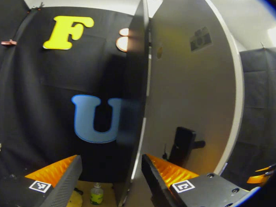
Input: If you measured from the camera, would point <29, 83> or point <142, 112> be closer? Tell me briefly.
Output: Point <142, 112> is the nearer one.
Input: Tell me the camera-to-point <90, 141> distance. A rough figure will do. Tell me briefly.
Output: About 63 centimetres.
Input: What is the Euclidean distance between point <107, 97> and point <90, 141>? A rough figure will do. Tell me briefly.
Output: About 29 centimetres, straight-line.
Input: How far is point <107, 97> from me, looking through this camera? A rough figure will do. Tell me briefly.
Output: The depth is 64 centimetres.
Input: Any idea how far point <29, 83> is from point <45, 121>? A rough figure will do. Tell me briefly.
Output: ~27 centimetres
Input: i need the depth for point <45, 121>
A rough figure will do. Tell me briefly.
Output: Depth: 55 centimetres.
